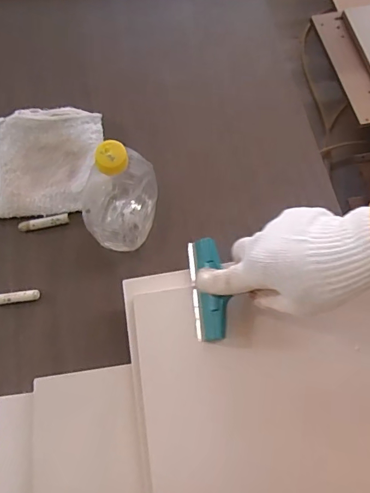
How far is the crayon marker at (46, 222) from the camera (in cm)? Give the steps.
Edges: (17, 228), (69, 218)
Real span parallel to the image plane ≈ 6.9 cm
Apparent span = √((69 − 17)² + (228 − 218)²) = 53 px
Focal length ≈ 440 px
Distance = focal length × real span ÷ apparent span = 440 × 6.9 ÷ 53 = 57.3 cm
